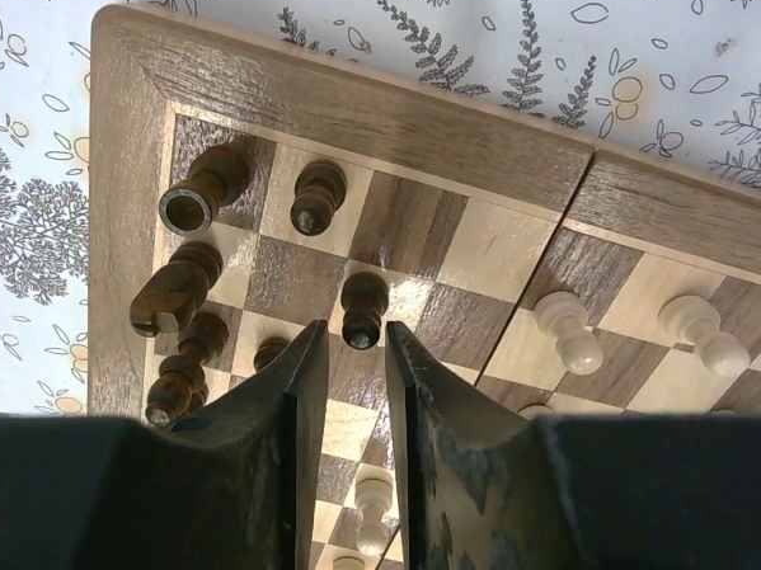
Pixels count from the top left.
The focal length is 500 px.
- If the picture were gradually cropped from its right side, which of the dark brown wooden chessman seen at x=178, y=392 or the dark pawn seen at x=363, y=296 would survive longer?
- the dark brown wooden chessman
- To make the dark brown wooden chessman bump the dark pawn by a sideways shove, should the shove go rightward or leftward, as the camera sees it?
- rightward
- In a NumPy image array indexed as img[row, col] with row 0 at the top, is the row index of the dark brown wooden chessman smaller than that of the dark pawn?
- no
